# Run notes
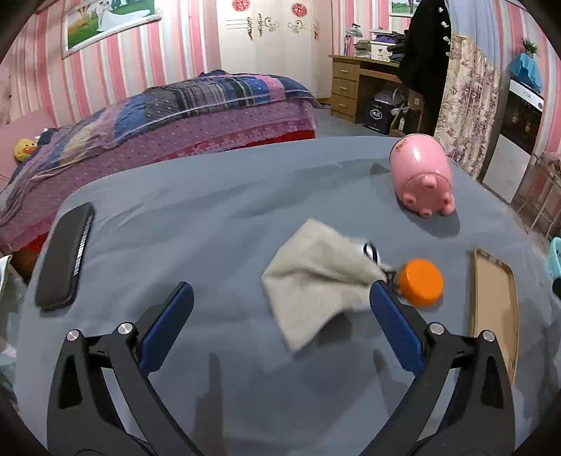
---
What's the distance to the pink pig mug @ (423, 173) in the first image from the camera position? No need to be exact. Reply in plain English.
The pink pig mug @ (423, 173) in the first image sits 18 cm from the camera.
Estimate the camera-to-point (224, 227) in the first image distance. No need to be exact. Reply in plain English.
The distance from the camera to point (224, 227) in the first image is 19 cm.
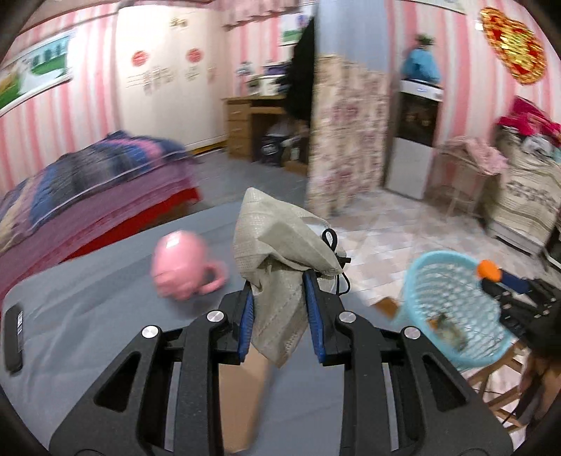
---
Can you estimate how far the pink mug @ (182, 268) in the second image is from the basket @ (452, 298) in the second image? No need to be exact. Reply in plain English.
In the real scene, the basket @ (452, 298) in the second image and the pink mug @ (182, 268) in the second image are separated by 53 cm, point to point.
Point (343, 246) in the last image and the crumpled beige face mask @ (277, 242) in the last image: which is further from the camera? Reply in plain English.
Of point (343, 246) in the last image and the crumpled beige face mask @ (277, 242) in the last image, the more remote from the camera is point (343, 246) in the last image.
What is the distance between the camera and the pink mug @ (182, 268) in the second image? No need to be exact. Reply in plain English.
From where the picture was taken, the pink mug @ (182, 268) in the second image is about 25 cm away.
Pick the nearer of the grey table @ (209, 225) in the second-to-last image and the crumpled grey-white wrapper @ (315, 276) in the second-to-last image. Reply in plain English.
When the grey table @ (209, 225) in the second-to-last image and the crumpled grey-white wrapper @ (315, 276) in the second-to-last image are compared by distance to the camera, the closer is the crumpled grey-white wrapper.
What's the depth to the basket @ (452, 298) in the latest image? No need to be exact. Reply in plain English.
Along the camera's viewing axis, the basket @ (452, 298) in the latest image is 35 cm out.
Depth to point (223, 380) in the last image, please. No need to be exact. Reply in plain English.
Point (223, 380) in the last image appears at a camera distance of 18 cm.
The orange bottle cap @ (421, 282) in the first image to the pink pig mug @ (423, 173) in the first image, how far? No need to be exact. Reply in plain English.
Going straight from the orange bottle cap @ (421, 282) in the first image to the pink pig mug @ (423, 173) in the first image covers 11 cm.
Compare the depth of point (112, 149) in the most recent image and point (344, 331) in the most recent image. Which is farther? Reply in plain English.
Comparing point (344, 331) in the most recent image and point (112, 149) in the most recent image, the more distant object is point (112, 149) in the most recent image.
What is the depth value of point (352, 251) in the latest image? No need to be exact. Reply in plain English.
Along the camera's viewing axis, point (352, 251) in the latest image is 111 cm out.
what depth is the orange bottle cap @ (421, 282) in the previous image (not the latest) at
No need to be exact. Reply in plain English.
Looking through the camera, the orange bottle cap @ (421, 282) in the previous image (not the latest) is about 14 cm away.
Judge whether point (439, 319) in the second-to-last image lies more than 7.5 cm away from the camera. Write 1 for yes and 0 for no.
1
